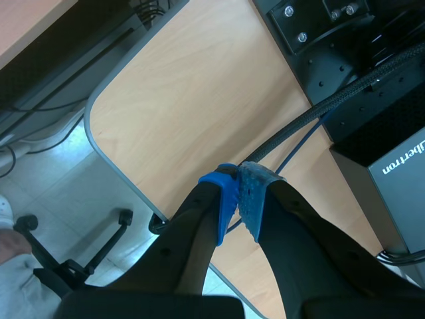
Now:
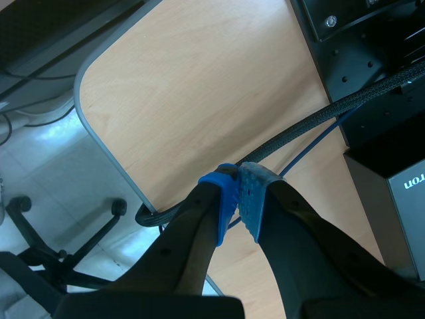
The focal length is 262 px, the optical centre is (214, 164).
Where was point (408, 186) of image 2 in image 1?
[386, 171]
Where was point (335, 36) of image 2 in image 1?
[307, 49]
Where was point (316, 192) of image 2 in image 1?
[309, 186]
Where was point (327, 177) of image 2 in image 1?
[318, 171]
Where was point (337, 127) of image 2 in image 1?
[320, 126]
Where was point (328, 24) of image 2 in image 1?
[300, 40]
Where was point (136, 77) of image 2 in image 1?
[138, 103]
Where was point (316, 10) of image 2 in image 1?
[287, 29]
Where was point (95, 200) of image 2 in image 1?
[102, 217]
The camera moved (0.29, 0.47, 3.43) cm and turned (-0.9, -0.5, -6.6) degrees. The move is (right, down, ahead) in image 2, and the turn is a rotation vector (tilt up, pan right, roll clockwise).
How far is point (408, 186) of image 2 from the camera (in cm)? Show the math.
Same point in image 1: (386, 171)
Lens distortion: small
Corrected for the turn = (386, 171) rotated by (0.9, 0.5, 6.6) degrees = (387, 187)
Disparity in x = 387 - 408 = -21 px
Pixels from centre = 387 - 214 = 173 px
Depth = (focal length * move right - pixels from centre * move ahead) / disparity = (262 * 0.29 - 173 * 3.43) / (-21) = (75.98 - 593.39) / (-21) = -517.41 / (-21) = 24.6 cm
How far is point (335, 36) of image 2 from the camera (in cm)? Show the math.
Same point in image 1: (307, 49)
Lens distortion: small
Corrected for the turn = (307, 49) rotated by (0.9, 0.5, 6.6) degrees = (323, 55)
Disparity in y = 55 - 36 = 19 px
Pixels from centre = 55 - 164 = -109 px
Depth = (focal length * move down - pixels from centre * move ahead) / disparity = (262 * 0.47 - (-109) * 3.43) / 19 = (123.14 - (-373.87)) / 19 = 497.01 / 19 = 26.2 cm
